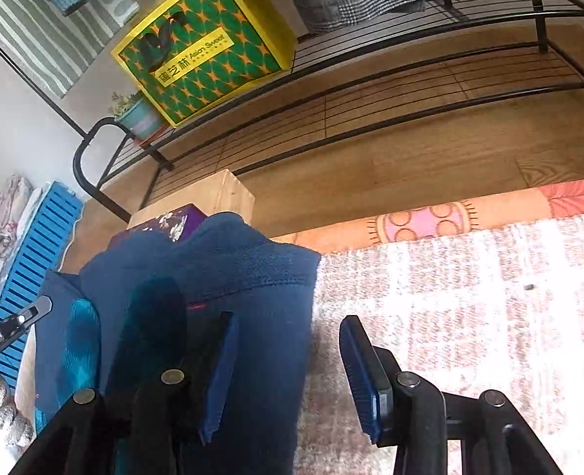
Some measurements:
What's the depth of the spot at pixel 437,362 in this frame?

110 millimeters

How far are the spot at pixel 193,358 and the spot at pixel 232,448 from each other?

58 millimeters

Find the distance between the spot at pixel 232,448 and the camera.

105 millimeters

does the spot at pixel 506,35 sit closer to the lens than the spot at pixel 170,301 does

no

Tell me which of the spot at pixel 475,61 and the spot at pixel 193,358 is more distant from the lens.

the spot at pixel 475,61

Estimate how far from the lens the spot at pixel 171,67 is.

543 millimeters

Can you measure the spot at pixel 506,35 to the spot at pixel 171,67?

996 millimeters

